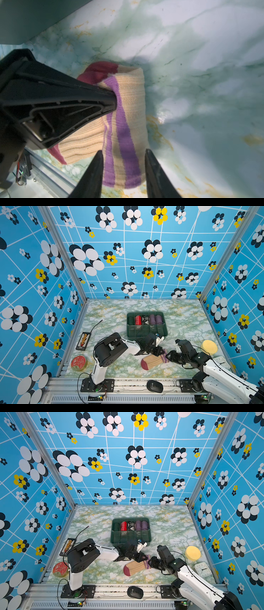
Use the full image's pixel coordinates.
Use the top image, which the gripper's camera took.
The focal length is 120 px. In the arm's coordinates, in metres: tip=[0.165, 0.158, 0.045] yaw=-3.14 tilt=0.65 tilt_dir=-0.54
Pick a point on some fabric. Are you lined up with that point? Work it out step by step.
Fabric: pixel (130, 106)
Spot straight below the gripper: (124, 153)
Gap right in the picture ≈ 0.002 m
Gap up in the picture ≈ 0.037 m
Picture right, in the arm's axes = (cos(yaw), sin(yaw)) = (cos(-3.14), sin(-3.14)) = (-1.000, -0.002)
Picture up, in the arm's axes = (-sin(yaw), cos(yaw)) = (0.002, -1.000)
Move = gap right × picture right + gap up × picture up = 0.002 × (-1.000, -0.002) + 0.037 × (0.002, -1.000) = (-0.002, -0.037) m
Goal = tip + move = (0.165, 0.158) + (-0.002, -0.037) = (0.163, 0.121) m
Distance to move = √((-0.002)² + (-0.037)²) = 0.037 m
Lined up (within 0.02 m)? 0.037 ≥ 0.02, so no
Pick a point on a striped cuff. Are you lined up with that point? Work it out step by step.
Striped cuff: pixel (127, 165)
Spot straight below the gripper: (124, 153)
Gap right in the picture ≈ 0.004 m
Gap up in the picture ≈ -0.009 m
Picture right, in the arm's axes = (cos(yaw), sin(yaw)) = (cos(-3.14), sin(-3.14)) = (-1.000, -0.002)
Picture up, in the arm's axes = (-sin(yaw), cos(yaw)) = (0.002, -1.000)
Move = gap right × picture right + gap up × picture up = 0.004 × (-1.000, -0.002) + (-0.009) × (0.002, -1.000) = (-0.004, 0.009) m
Goal = tip + move = (0.165, 0.158) + (-0.004, 0.009) = (0.161, 0.167) m
Distance to move = √((-0.004)² + 0.009²) = 0.010 m
Lined up (within 0.02 m)? 0.010 < 0.02, so yes
